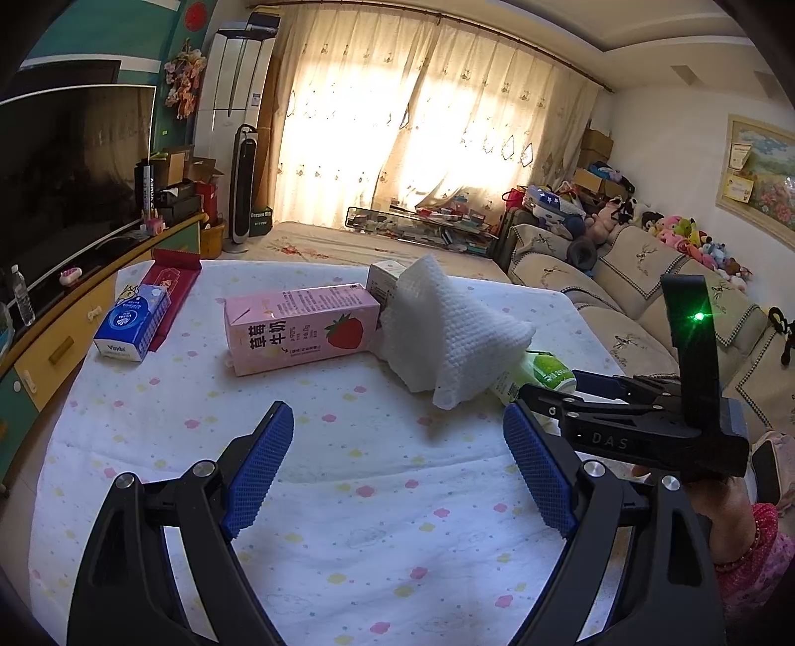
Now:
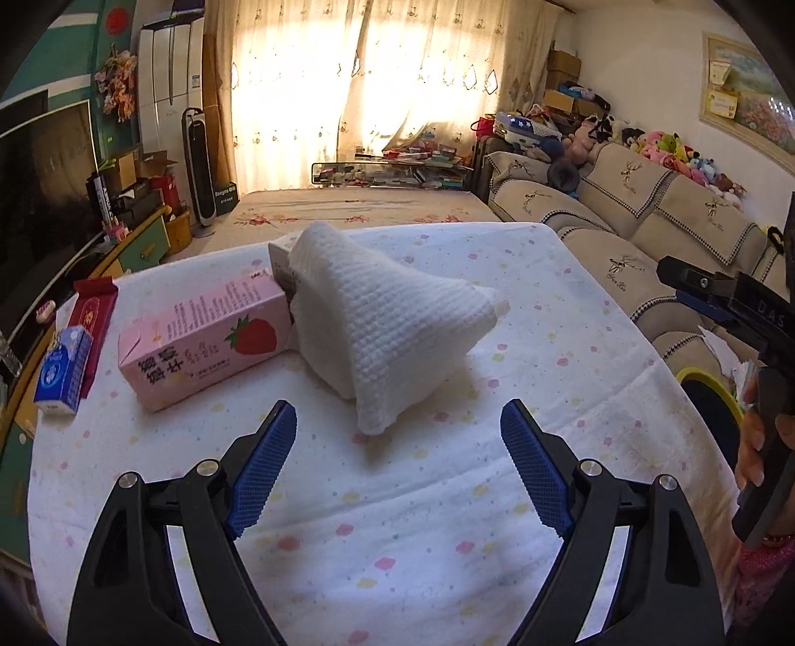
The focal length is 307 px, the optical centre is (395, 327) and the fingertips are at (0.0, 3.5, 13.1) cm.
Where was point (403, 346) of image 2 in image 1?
[477, 348]
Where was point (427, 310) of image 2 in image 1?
[494, 328]
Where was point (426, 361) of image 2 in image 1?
[486, 364]
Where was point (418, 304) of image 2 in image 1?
[489, 323]
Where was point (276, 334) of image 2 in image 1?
[362, 335]
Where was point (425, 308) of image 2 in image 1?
[492, 326]
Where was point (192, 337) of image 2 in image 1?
[302, 318]
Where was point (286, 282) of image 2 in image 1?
[380, 297]
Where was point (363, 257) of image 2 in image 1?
[457, 285]
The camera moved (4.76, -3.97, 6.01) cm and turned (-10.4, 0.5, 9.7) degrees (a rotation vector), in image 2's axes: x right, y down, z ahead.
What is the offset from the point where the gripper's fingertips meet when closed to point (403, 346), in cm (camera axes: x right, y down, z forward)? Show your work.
Same point in image 1: (477, 348)
Lens distortion: small
Corrected for the turn = (477, 348) rotated by (10.4, -0.5, -9.7) degrees = (472, 278)
Parallax in x = 472 - 403 = 69 px
Pixels from centre = 472 - 395 = 77 px
Depth = (focal length * move right - pixels from centre * move ahead) / parallax = (307 * 4.76 - 77 * 6.01) / 69 = (1461.32 - 462.77) / 69 = 998.55 / 69 = 14.5 cm
Right of the camera = (x - centre x) * depth / focal length = (403 - 395) * 14.5 / 307 = 0.4 cm
Down from the camera = (y - centre y) * depth / focal length = (346 - 327) * 14.5 / 307 = 0.9 cm
From the fingertips = (right, down, depth) - fingertips = (0.4, 0.9, 14.5) - (0.0, 3.5, 13.1) = (0.4, -2.6, 1.4) cm
Is that point where the fingertips would close? no
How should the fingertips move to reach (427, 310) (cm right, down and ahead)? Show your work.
Same point in image 1: (494, 328)
Lens distortion: too large to triangulate
Estimated depth: about 14.2 cm
Right of the camera = (x - centre x) * depth / focal length = (427 - 395) * 14.2 / 307 = 1.5 cm
Down from the camera = (y - centre y) * depth / focal length = (310 - 327) * 14.2 / 307 = -0.8 cm
From the fingertips = (right, down, depth) - fingertips = (1.5, -0.8, 14.2) - (0.0, 3.5, 13.1) = (1.5, -4.3, 1.1) cm
Is that point where the fingertips would close? no
